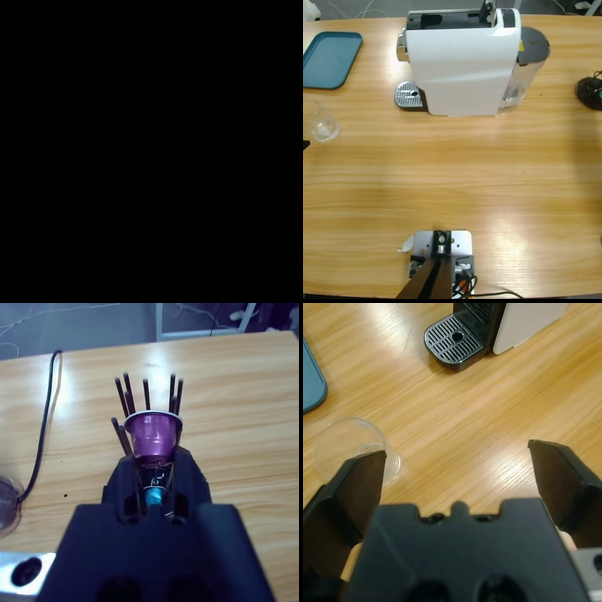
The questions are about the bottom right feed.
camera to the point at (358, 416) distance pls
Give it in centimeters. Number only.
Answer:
29.4
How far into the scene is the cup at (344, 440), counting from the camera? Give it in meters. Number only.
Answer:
0.280
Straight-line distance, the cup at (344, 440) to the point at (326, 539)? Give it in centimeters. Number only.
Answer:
24.2
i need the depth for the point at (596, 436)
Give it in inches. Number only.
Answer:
12.1
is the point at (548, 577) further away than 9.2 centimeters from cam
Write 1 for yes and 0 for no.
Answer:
0
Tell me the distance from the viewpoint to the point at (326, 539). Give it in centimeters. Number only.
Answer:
7.2
